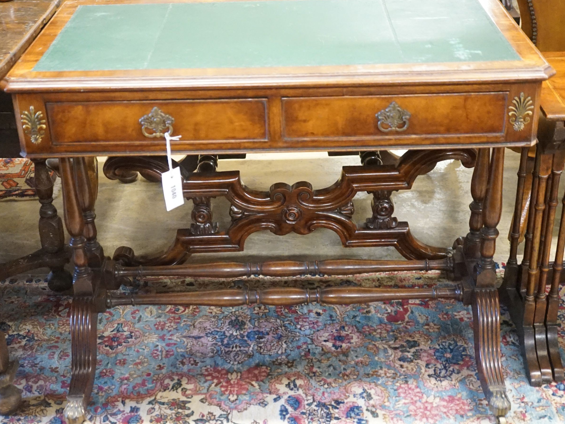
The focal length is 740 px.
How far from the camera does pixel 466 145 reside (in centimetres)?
183

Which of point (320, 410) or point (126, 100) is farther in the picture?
point (320, 410)

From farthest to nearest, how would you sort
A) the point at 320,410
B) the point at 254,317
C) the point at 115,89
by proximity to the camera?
the point at 254,317 > the point at 320,410 > the point at 115,89

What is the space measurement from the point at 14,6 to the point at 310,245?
145 cm

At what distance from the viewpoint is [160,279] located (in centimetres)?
280

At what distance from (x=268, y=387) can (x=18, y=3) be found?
1.45m

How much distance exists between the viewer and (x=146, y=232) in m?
3.12

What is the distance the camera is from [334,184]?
248 cm

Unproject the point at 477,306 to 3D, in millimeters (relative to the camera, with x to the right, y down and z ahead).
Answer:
(601, 291, 2301)

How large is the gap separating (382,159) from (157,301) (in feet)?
4.25

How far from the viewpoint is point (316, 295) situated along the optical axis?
7.71 feet

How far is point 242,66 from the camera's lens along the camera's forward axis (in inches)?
70.6

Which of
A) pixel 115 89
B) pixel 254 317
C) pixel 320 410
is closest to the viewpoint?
pixel 115 89

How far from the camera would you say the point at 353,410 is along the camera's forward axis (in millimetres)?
2188

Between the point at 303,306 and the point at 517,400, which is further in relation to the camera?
the point at 303,306

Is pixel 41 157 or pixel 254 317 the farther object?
pixel 254 317

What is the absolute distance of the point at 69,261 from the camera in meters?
2.71

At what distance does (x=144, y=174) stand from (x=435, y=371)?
3.71 feet

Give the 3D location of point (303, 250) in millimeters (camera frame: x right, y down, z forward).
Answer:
(84, 159, 3015)

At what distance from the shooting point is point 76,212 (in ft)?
7.05

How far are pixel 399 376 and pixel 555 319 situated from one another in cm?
53

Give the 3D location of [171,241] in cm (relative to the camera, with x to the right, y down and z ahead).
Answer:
(-47, 12, 306)

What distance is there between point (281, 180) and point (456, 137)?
64.9 inches
